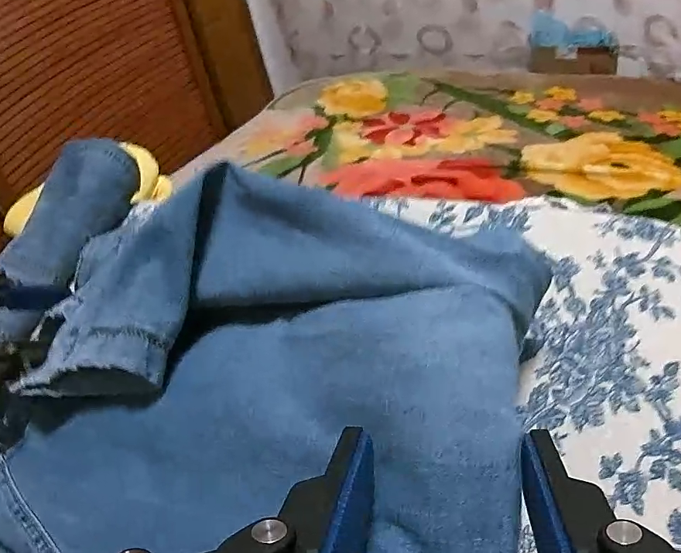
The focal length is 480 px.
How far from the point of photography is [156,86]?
3.354 feet

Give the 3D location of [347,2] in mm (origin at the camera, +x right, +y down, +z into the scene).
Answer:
(-27, -1175, 1921)

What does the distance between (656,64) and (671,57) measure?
69 mm

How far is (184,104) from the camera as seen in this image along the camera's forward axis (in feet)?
3.654

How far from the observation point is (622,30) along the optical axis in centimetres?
150.0

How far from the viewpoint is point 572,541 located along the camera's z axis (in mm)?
69

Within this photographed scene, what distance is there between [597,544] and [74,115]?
3.362 feet

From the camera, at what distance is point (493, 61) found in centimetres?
181.4

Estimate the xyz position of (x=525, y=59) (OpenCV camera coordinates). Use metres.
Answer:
(0.684, -0.884, 1.752)

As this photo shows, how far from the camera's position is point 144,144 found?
3.336 feet

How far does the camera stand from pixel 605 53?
151.9 centimetres

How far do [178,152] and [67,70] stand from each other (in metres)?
0.366

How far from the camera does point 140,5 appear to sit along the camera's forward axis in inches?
36.36

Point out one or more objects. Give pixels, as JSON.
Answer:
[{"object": "yellow plush toy", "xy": [148, 171]}]
